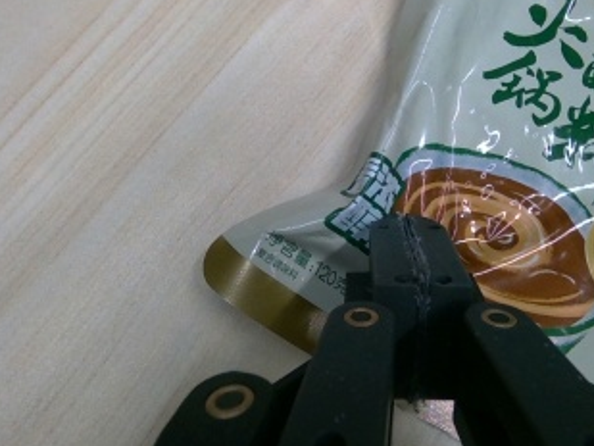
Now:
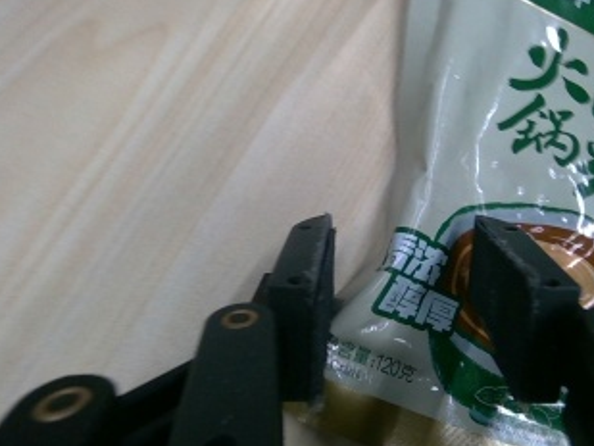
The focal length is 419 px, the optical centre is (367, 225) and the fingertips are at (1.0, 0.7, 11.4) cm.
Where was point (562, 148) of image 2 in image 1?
[542, 108]
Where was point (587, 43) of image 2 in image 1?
[592, 10]
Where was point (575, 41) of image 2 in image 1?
[581, 6]
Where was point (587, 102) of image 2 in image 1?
[579, 68]
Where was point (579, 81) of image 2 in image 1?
[576, 47]
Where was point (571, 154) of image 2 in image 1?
[550, 115]
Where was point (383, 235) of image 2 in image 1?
[356, 157]
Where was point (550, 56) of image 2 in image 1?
[551, 17]
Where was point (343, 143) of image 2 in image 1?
[322, 73]
